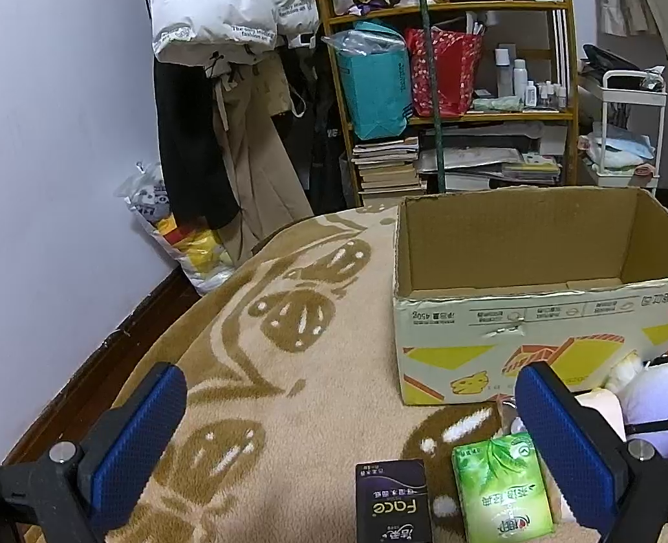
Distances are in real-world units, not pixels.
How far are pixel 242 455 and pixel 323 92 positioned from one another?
1.147 m

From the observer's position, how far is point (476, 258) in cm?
37.3

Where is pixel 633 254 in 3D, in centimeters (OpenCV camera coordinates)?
(30.1, -1.3, 31.9)

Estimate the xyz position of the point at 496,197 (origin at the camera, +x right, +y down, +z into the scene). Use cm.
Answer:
(14.6, -6.6, 33.4)

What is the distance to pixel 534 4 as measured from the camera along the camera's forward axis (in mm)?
786

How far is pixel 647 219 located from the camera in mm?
287

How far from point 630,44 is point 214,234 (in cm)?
151.1

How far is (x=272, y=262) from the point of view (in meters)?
0.569

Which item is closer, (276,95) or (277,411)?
(277,411)

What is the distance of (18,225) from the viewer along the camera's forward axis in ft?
2.559

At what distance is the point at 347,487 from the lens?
10.10 inches

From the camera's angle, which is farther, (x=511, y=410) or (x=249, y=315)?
(x=249, y=315)

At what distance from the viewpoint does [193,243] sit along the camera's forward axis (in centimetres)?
113.1

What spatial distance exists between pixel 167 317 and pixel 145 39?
929 mm

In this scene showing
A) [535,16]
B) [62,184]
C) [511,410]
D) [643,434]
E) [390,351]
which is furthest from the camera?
[535,16]

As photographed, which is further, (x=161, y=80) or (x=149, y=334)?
(x=149, y=334)

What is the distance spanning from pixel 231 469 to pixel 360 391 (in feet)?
0.419

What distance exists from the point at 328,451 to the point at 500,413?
0.135m

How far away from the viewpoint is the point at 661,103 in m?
0.679

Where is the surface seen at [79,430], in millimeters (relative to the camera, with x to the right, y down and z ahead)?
(-708, 448, 878)

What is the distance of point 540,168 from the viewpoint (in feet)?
3.452

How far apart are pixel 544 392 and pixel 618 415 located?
17.1 cm

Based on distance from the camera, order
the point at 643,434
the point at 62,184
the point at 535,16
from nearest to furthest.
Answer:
the point at 643,434
the point at 62,184
the point at 535,16
